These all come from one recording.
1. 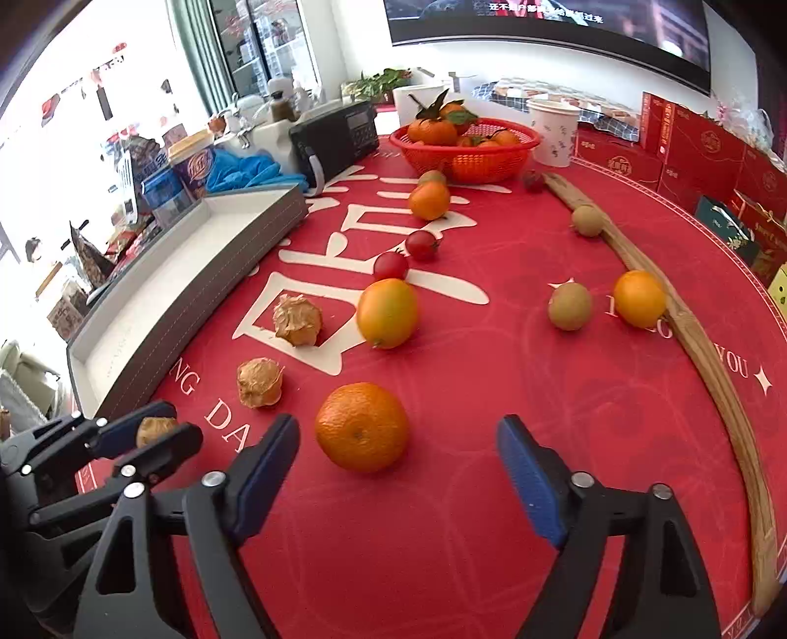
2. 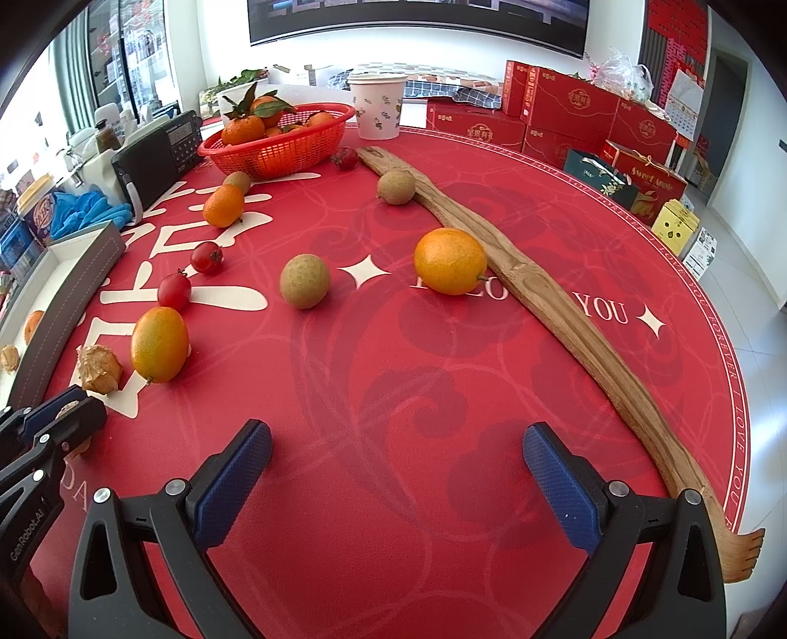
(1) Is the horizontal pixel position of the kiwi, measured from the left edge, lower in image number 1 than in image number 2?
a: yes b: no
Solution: b
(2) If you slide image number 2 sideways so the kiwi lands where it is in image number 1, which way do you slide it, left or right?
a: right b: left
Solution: a
